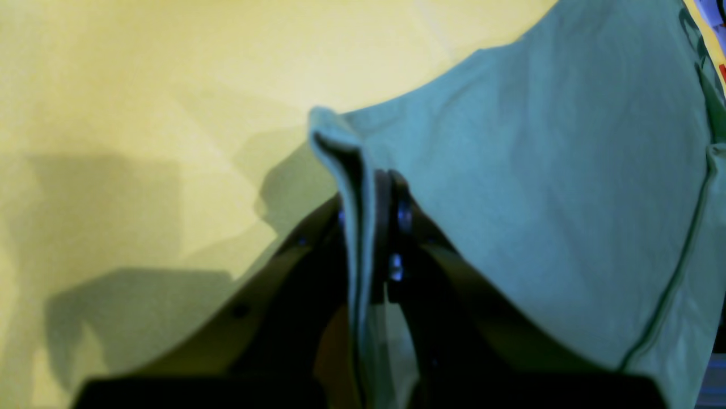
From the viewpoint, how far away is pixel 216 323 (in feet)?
0.197

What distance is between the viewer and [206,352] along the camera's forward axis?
0.054 meters

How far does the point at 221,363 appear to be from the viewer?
52mm

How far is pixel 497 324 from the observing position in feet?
0.194

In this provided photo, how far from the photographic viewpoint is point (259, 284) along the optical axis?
70mm

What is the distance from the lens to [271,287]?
69 mm

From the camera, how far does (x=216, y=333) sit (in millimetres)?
58
